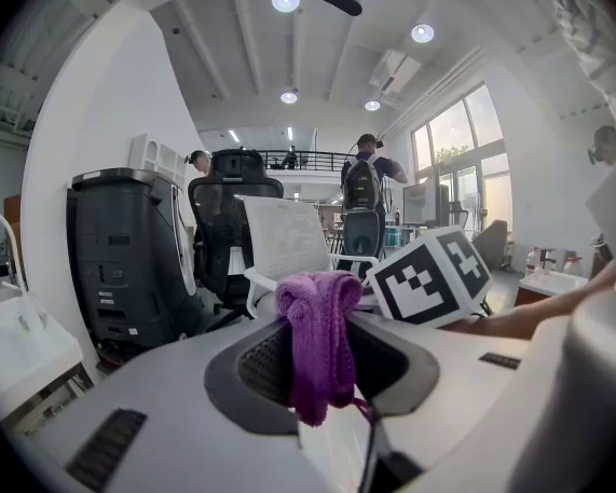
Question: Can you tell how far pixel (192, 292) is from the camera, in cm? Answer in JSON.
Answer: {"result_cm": 102.3}

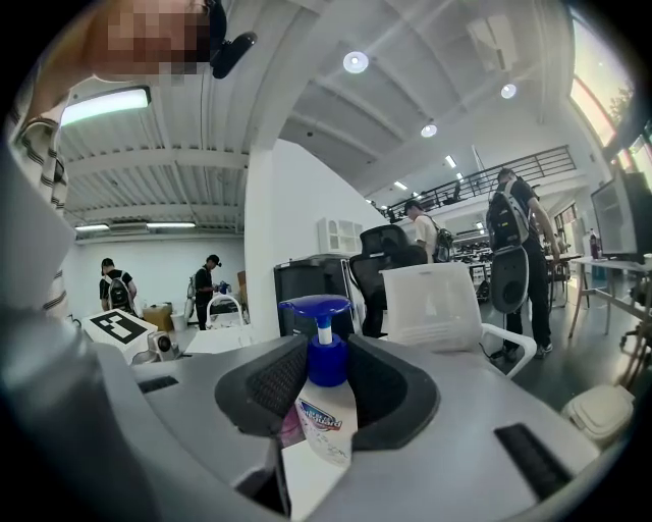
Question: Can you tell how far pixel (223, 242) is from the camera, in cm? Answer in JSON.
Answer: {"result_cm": 374.8}

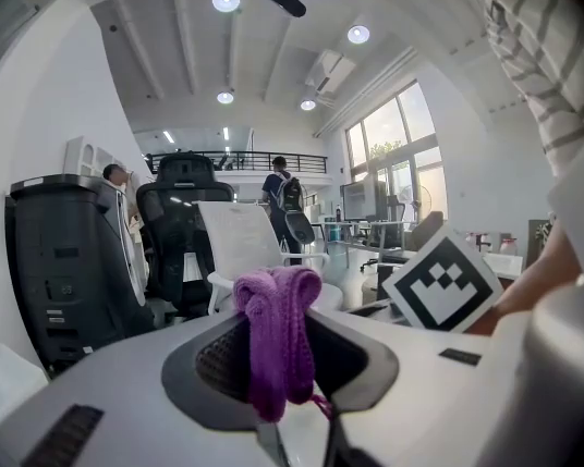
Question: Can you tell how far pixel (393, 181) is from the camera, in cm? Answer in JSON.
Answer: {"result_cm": 426.0}

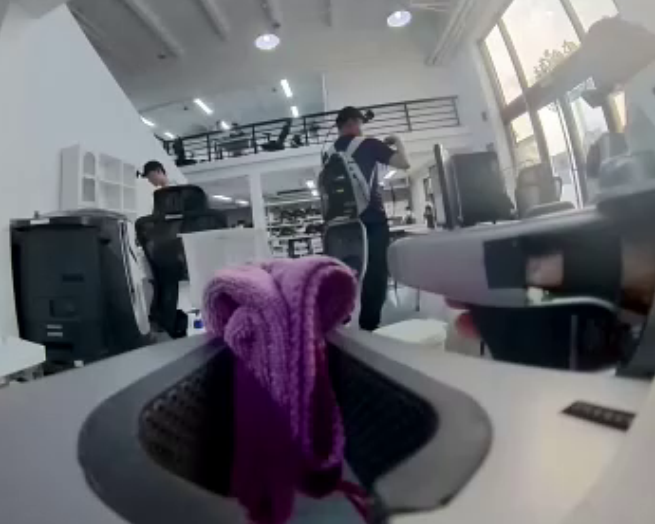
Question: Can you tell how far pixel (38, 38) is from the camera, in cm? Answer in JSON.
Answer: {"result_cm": 128.4}

